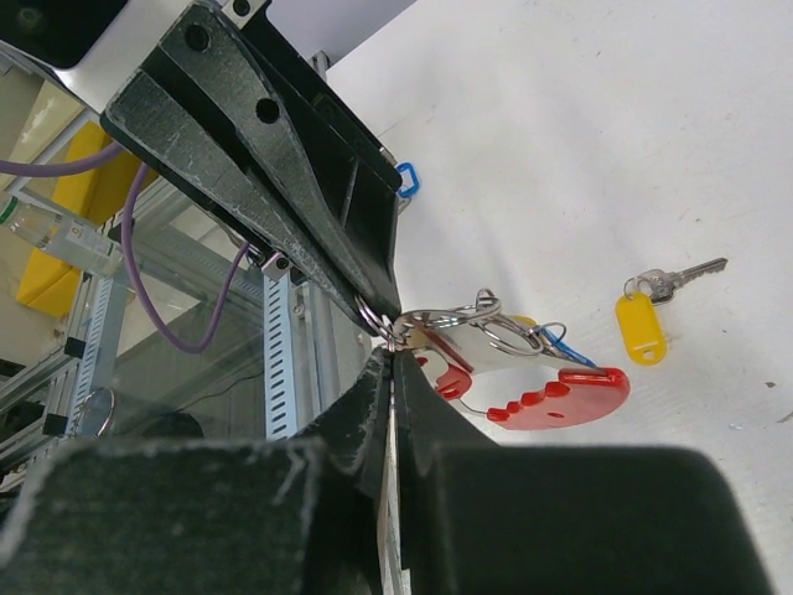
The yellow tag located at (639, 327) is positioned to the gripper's right.
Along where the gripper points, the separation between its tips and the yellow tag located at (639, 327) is 0.091 m.
